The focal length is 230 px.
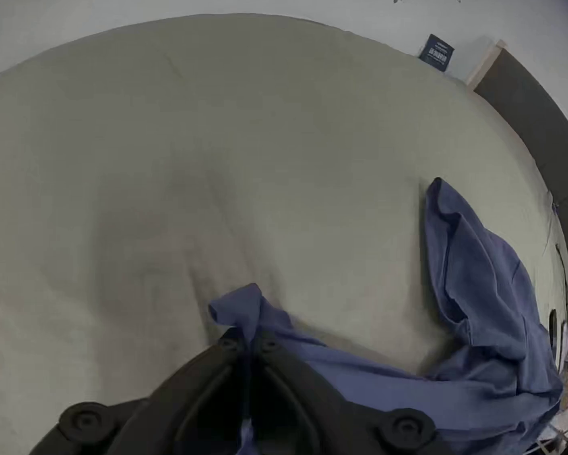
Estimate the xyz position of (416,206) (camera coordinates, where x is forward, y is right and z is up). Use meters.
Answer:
(0.219, 0.142, 0.023)

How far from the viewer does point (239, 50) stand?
28.7cm

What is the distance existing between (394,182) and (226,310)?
20.4 cm

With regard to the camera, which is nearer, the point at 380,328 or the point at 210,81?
the point at 380,328

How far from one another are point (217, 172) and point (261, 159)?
40mm

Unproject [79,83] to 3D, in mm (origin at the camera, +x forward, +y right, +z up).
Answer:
(196, -289, 222)

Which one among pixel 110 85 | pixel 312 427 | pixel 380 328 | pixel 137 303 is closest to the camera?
pixel 312 427

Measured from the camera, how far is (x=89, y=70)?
214 millimetres

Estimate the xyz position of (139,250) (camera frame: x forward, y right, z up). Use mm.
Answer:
(133, -98, -16)

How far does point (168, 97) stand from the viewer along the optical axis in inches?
8.01

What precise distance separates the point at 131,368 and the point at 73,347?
47 millimetres

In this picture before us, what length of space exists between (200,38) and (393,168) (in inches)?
15.10

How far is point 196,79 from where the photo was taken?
228mm

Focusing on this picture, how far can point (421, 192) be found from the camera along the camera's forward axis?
23.1 cm

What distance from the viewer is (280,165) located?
0.193 metres

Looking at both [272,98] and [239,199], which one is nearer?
[239,199]

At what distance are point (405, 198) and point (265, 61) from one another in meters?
0.265

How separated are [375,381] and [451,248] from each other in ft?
0.495

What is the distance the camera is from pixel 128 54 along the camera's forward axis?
244 millimetres

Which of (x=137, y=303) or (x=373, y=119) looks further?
(x=373, y=119)

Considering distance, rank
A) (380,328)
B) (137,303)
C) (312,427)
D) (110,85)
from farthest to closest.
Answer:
(110,85)
(380,328)
(137,303)
(312,427)

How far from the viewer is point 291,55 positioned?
1.020 ft

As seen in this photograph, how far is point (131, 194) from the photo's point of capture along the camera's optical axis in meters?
0.148
